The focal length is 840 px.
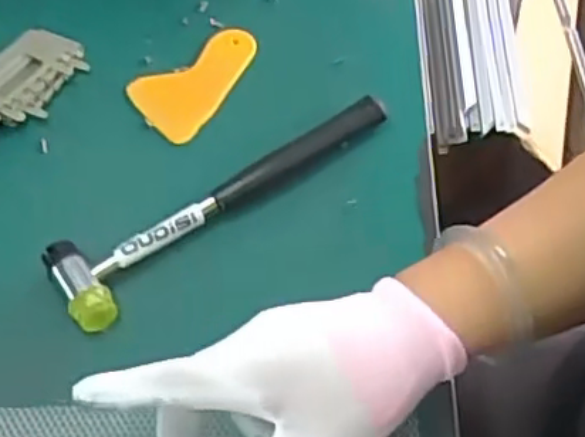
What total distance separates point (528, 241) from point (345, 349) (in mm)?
114

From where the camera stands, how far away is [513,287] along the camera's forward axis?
1.341ft

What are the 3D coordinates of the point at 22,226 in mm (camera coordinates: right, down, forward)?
(-189, 6, 603)

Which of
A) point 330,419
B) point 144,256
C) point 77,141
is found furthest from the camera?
point 77,141

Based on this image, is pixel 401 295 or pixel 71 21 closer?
pixel 401 295

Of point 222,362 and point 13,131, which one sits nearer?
point 222,362

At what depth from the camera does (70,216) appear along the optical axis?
0.607 meters

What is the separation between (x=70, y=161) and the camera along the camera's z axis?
1.989ft

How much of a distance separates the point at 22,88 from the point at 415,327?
14.71 inches

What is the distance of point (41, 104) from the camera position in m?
0.624

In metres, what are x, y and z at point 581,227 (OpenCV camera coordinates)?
(0.148, 0.005, 0.417)

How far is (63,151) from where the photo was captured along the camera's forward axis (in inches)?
23.93

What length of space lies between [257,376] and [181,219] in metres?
0.191

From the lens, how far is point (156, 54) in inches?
25.43

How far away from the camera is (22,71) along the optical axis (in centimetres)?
62.8

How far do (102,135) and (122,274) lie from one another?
126mm

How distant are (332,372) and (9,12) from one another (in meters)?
0.432

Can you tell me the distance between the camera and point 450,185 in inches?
42.99

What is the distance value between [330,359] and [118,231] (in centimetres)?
27.5

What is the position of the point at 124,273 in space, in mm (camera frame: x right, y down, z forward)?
(-105, 34, 537)

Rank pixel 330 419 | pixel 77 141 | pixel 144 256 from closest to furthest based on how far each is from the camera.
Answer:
1. pixel 330 419
2. pixel 144 256
3. pixel 77 141

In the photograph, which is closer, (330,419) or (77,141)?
(330,419)

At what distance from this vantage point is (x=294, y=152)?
572mm
